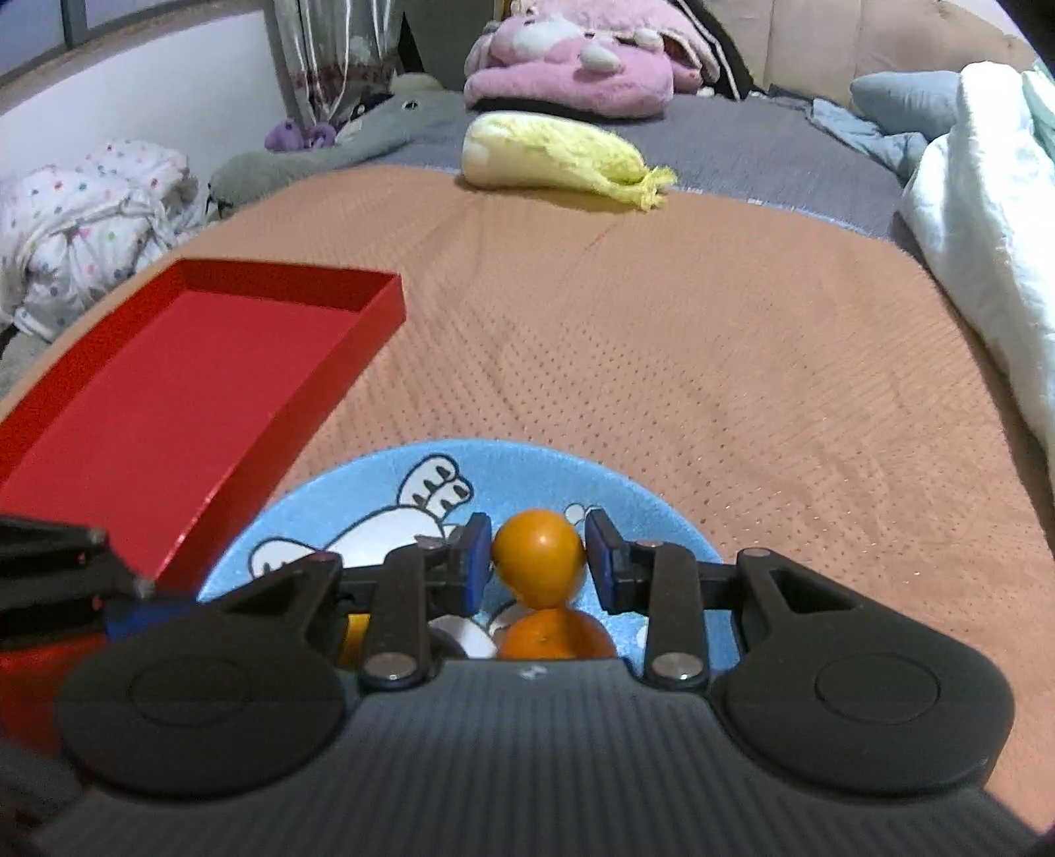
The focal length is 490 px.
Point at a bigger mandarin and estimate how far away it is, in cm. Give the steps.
Location: (536, 552)
Endpoints: (507, 585), (575, 530)
Apparent span = √((575 − 507)² + (585 − 530)²) = 87 px
Actual span ≈ 2.5 cm
Distance = focal length × actual span ÷ apparent span = 490 × 2.5 ÷ 87 = 14.1 cm
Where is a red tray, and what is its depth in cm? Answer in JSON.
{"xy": [163, 430], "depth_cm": 23.3}
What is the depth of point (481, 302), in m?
0.308
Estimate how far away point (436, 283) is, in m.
0.328
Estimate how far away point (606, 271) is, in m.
0.328
